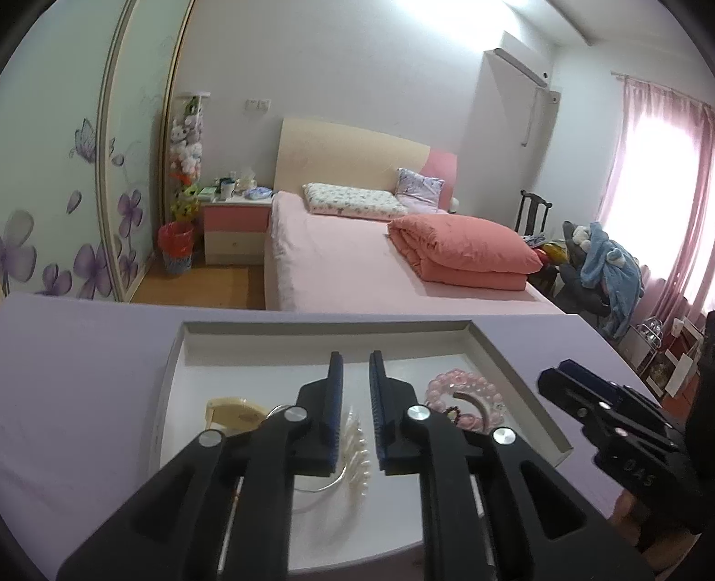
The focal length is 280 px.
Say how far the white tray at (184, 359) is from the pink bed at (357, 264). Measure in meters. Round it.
1.0 m
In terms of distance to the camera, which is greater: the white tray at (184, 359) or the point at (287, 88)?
the point at (287, 88)
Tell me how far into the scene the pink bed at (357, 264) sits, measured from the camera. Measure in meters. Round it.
1.2 m
